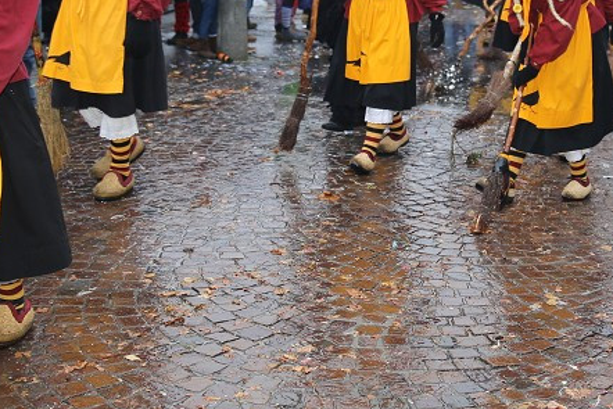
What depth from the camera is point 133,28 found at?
6834mm

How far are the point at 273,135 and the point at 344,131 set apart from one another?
1.86 feet

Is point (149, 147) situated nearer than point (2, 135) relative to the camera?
No

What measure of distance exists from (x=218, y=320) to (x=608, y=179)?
3.80 metres

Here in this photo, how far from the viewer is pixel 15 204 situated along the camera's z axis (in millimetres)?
4576

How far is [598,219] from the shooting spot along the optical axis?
7.13 meters

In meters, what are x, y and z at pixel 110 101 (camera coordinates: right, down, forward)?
(-1.16, -0.61, 6.98)

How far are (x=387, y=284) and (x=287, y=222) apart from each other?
1209 mm

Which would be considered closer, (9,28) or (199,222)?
(9,28)

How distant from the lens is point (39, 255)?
4650 millimetres

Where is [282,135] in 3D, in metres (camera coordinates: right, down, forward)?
(-0.18, -0.53, 8.81)

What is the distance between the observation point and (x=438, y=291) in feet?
19.0

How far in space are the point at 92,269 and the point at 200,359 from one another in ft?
4.36

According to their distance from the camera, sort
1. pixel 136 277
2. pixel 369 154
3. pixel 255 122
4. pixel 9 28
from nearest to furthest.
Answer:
pixel 9 28
pixel 136 277
pixel 369 154
pixel 255 122

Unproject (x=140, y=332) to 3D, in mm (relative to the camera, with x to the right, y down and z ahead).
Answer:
(-720, 552, 5211)

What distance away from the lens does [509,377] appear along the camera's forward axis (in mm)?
4774

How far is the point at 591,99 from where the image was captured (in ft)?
23.3

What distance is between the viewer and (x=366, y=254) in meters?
6.35

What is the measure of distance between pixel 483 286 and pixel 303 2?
9604 millimetres

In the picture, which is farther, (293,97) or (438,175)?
(293,97)

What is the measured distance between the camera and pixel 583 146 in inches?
282

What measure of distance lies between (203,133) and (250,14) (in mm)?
7958

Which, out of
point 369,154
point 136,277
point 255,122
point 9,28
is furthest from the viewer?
point 255,122
